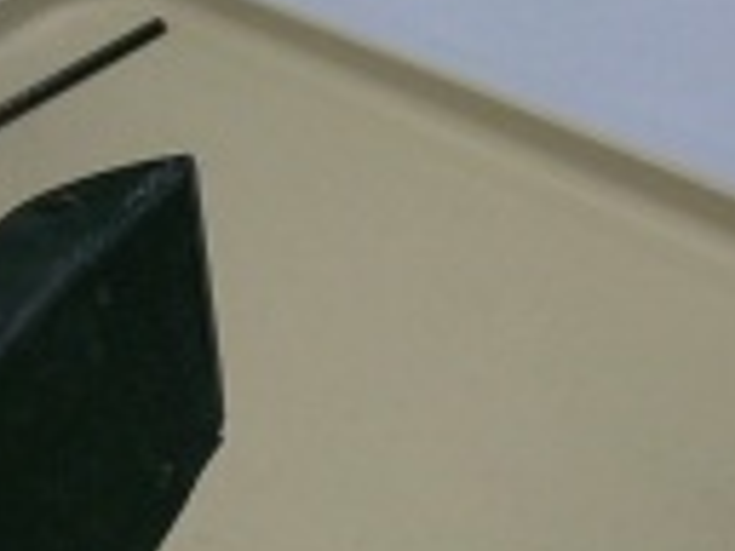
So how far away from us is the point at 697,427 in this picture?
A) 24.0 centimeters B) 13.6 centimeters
A
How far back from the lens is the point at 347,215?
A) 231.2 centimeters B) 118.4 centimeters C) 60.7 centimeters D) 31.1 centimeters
D
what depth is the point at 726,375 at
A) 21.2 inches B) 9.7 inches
B
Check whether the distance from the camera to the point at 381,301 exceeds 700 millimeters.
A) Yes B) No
B
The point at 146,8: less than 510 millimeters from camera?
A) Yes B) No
A
